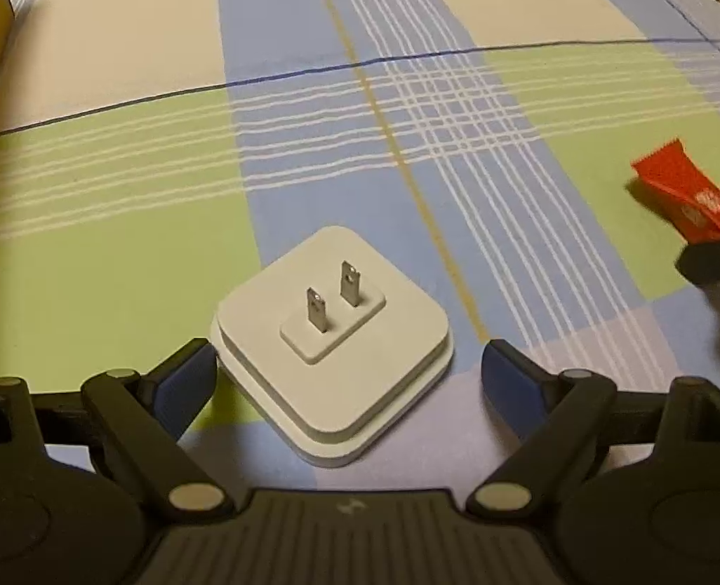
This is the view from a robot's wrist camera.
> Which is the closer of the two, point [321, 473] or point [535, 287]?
Point [321, 473].
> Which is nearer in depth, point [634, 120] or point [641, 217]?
Point [641, 217].
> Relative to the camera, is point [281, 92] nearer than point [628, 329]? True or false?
False.
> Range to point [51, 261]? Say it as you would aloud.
One hundred eighty-eight millimetres.
